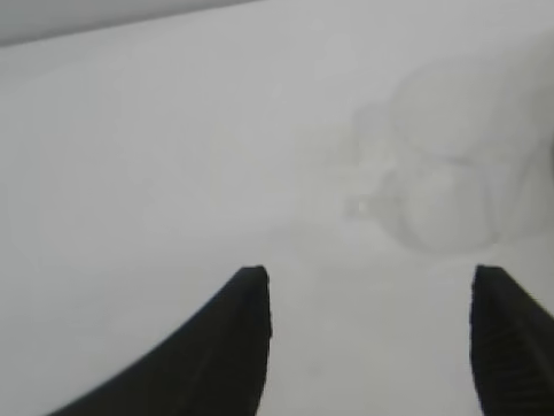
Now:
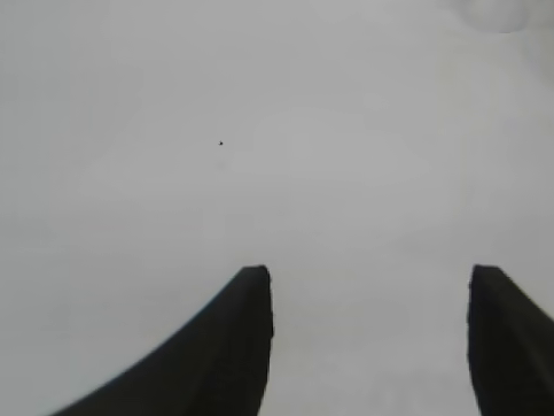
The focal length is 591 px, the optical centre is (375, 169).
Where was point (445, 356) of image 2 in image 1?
out of view
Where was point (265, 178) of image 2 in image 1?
out of view
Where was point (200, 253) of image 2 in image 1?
out of view
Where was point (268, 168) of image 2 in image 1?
out of view
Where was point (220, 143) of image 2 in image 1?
out of view
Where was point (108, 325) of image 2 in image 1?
out of view
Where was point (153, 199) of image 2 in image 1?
out of view
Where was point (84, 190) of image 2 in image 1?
out of view
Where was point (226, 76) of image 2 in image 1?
out of view
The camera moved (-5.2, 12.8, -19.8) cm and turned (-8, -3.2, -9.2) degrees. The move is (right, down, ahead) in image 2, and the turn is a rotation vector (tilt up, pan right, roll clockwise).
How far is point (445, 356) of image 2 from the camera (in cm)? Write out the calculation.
Match in image 1: out of view, so can't triangulate
Depth ≈ 36.2 cm
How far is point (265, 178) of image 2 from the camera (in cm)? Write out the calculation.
Match in image 1: out of view, so can't triangulate
Depth ≈ 42.7 cm
